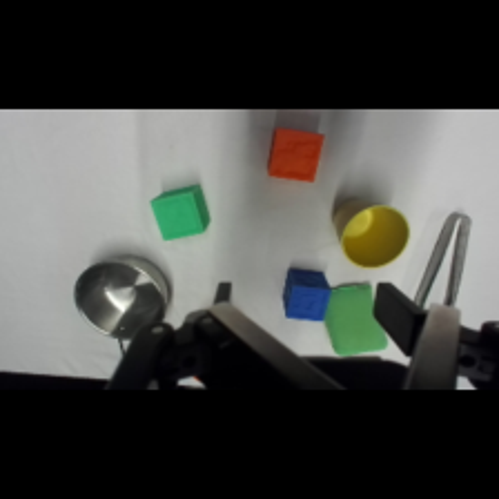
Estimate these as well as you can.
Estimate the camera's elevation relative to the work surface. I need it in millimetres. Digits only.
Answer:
387
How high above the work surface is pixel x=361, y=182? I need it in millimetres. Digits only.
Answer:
0
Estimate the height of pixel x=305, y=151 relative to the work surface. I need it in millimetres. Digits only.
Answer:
50
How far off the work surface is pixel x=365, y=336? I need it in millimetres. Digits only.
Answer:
59
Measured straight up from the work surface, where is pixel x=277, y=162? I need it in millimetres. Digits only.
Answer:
47
